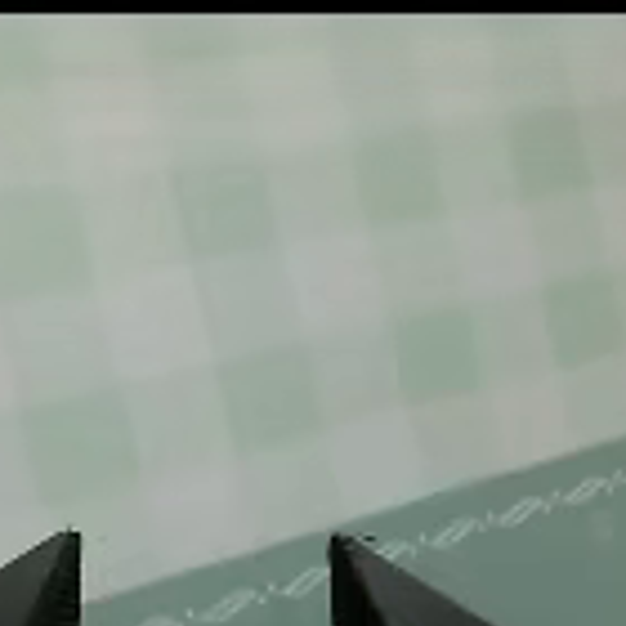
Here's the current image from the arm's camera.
The camera is separated from the surface at [418, 87] by 45.8 centimetres.
The range from the camera to the surface at [538, 73] is 48.6 centimetres.
The estimated depth of the surface at [534, 252] from the camera is 47.4 centimetres.
Along the camera's viewing axis, the surface at [266, 82] is 42.7 centimetres out.
